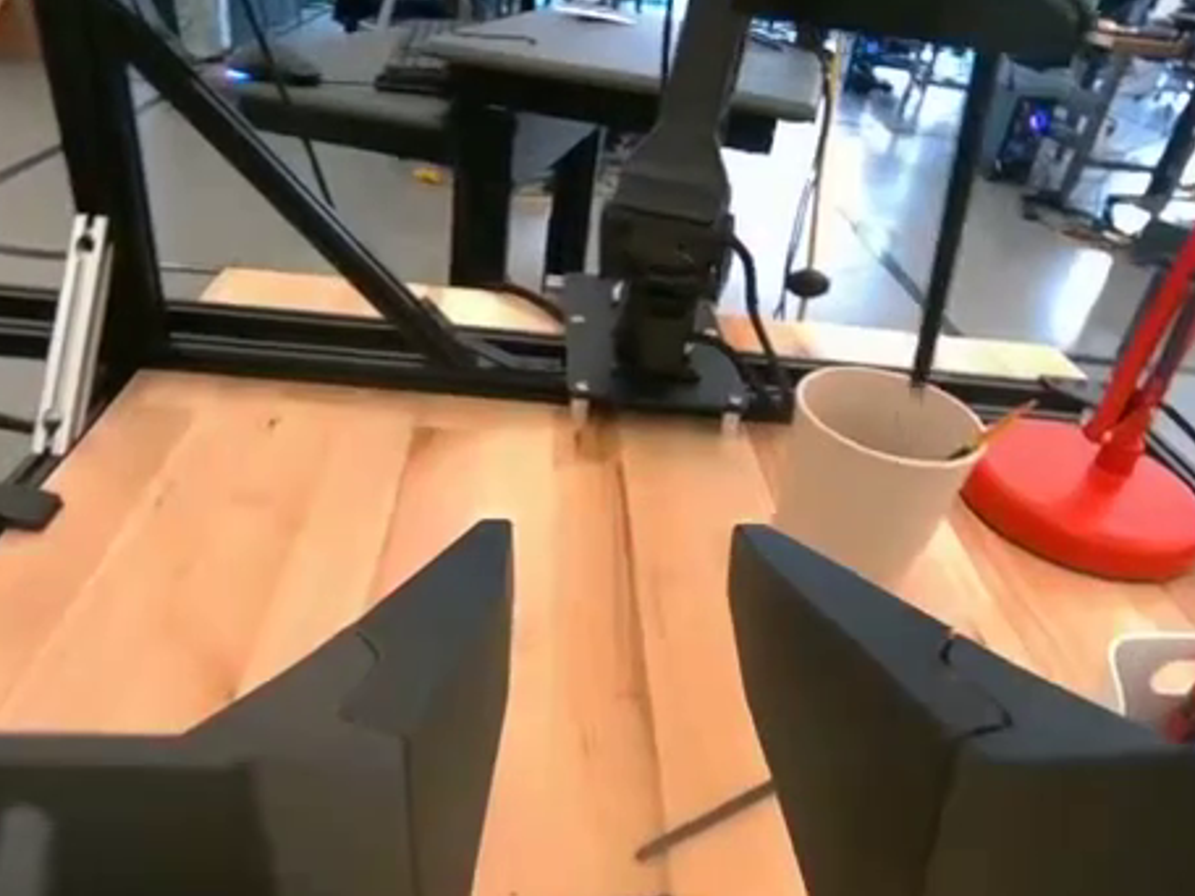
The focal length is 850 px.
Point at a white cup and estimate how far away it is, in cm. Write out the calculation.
Location: (873, 470)
Edge pixels: (795, 425), (950, 509)
Size in pixels = √((950 − 795)² + (509 − 425)²) = 176 px
Real size ≈ 7.7 cm
Depth = focal length × real size ÷ size in pixels = 850 × 7.7 ÷ 176 = 37.2 cm
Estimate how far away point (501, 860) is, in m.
0.319
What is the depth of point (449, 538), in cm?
47.3
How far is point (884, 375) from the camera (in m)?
0.422
